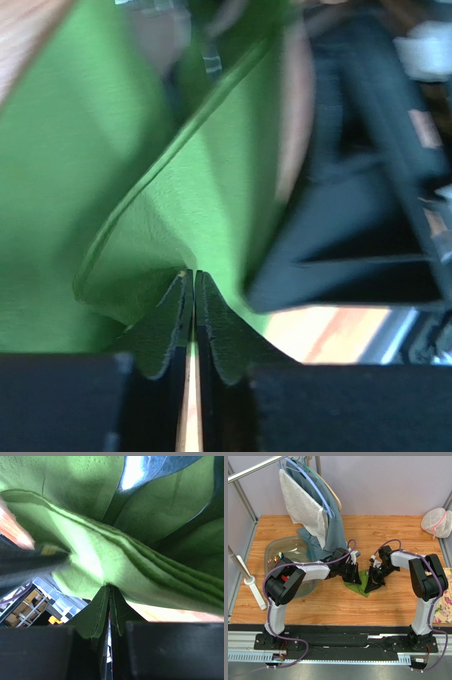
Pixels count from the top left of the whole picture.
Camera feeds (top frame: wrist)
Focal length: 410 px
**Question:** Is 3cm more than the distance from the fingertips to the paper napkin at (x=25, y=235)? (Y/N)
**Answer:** N

